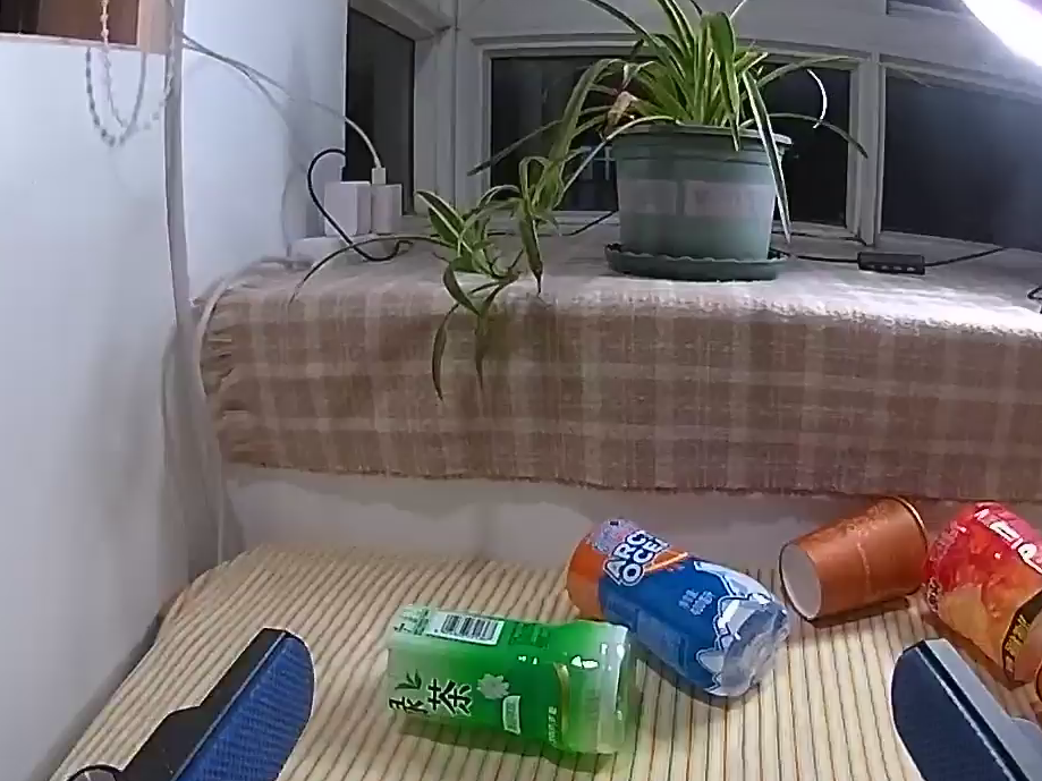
Which way, left or right in the image, would the potted plant be shoved if the green cup near (516, 685) were pushed straight into it?
[A] right
[B] left
A
Scanning the photo bottom row first and moving up, which gets encountered earlier, the potted plant or the green cup near (516, 685)?
[A] the green cup
[B] the potted plant
A
Starting from the middle of the photo, should the arm slide left or right to touch the potted plant?
[A] right
[B] left
A
Going from the bottom of the image toward the top, which do you get to later: the potted plant or the green cup near (516, 685)?
[A] the green cup
[B] the potted plant
B
From which side of the photo should a sideways-moving cover start so that the blue-orange cup near (680, 605) stays visible longer than the green cup near (516, 685), right or left?
[A] left
[B] right
A
